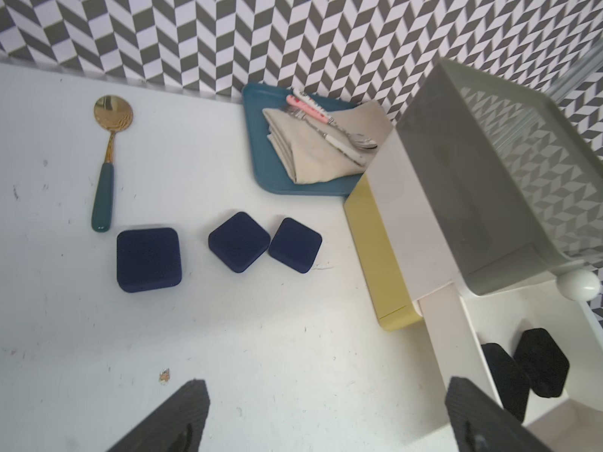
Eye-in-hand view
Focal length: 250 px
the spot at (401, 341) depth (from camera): 13.0 inches
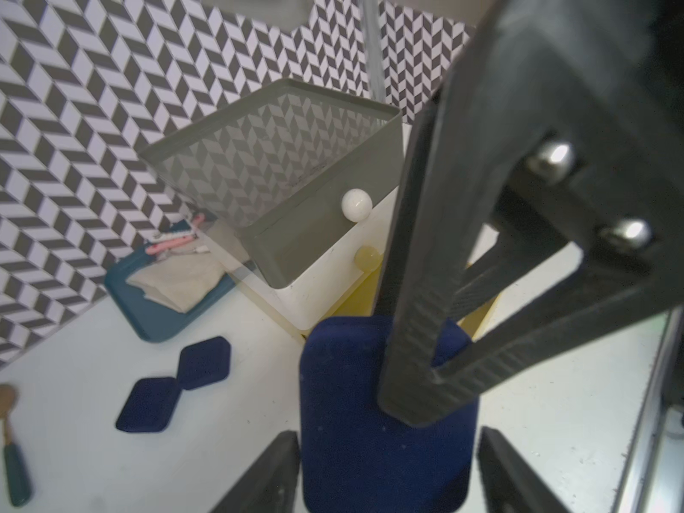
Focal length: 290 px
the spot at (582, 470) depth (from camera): 9.8 inches
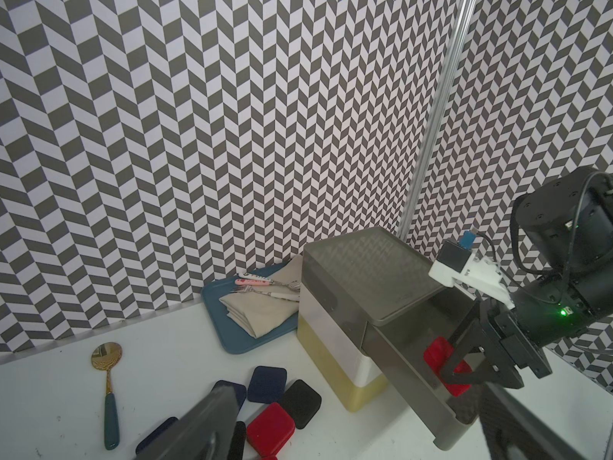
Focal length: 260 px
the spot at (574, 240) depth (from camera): 7.2 inches
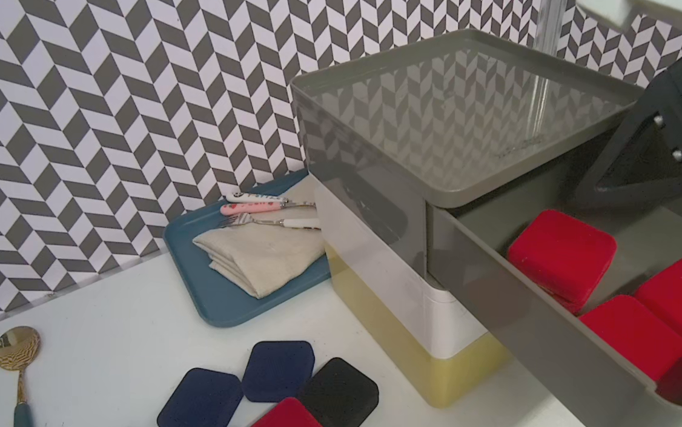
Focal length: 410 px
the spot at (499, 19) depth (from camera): 27.8 inches
